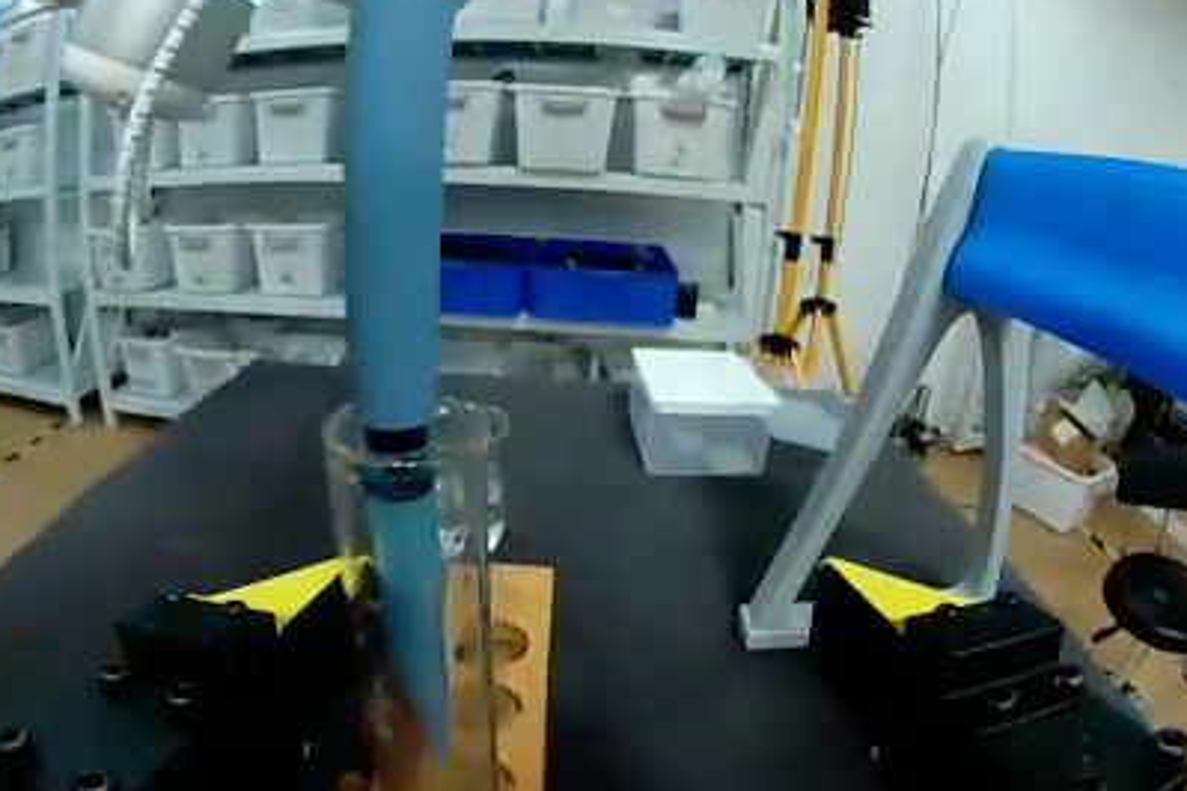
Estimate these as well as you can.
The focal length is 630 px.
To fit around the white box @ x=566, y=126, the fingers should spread 0.24 m.
